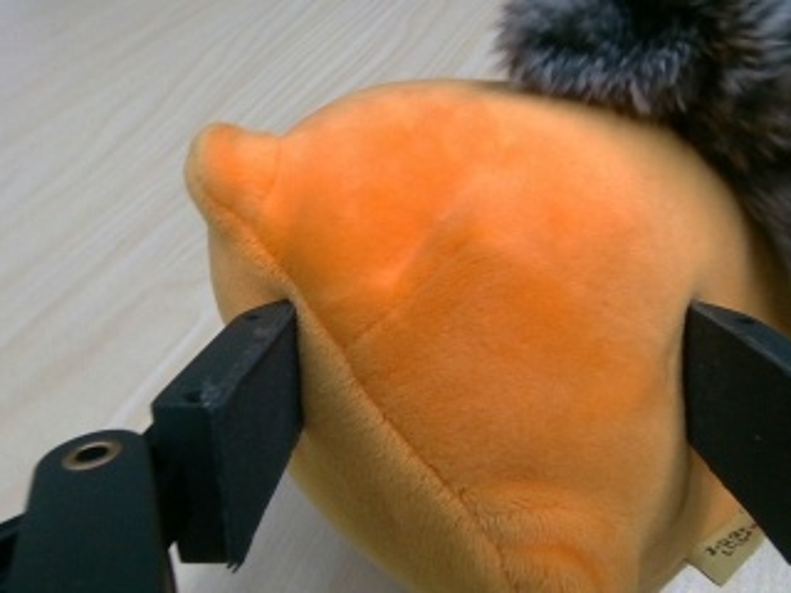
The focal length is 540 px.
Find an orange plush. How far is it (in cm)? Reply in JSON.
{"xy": [490, 231], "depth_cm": 8.4}
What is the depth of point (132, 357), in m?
0.194
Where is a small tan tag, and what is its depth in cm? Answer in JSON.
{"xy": [727, 549], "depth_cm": 10.3}
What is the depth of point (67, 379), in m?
0.188
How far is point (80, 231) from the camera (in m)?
0.237
